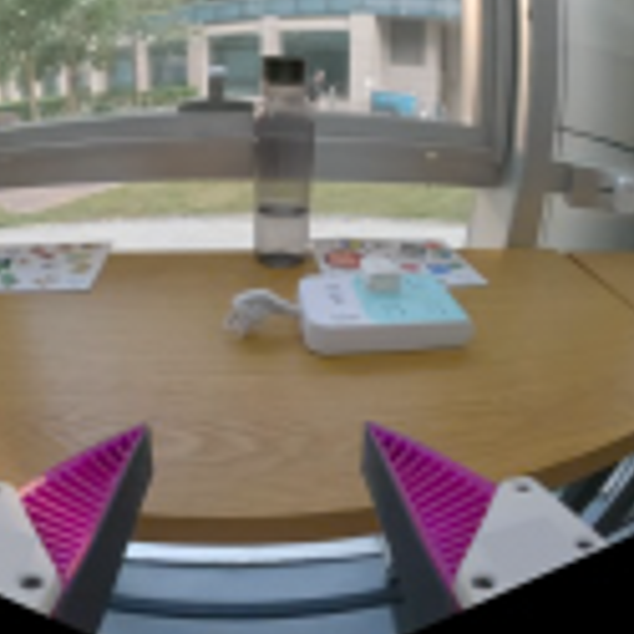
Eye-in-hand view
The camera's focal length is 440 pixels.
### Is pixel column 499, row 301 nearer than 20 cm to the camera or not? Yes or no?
No.

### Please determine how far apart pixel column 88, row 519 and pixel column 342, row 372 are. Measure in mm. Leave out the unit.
196

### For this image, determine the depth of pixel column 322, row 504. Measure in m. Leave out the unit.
0.187

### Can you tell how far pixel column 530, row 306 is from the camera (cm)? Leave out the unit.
36.0

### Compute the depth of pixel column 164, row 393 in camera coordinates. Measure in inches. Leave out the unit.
9.4

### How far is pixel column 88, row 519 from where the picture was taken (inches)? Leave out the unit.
3.5

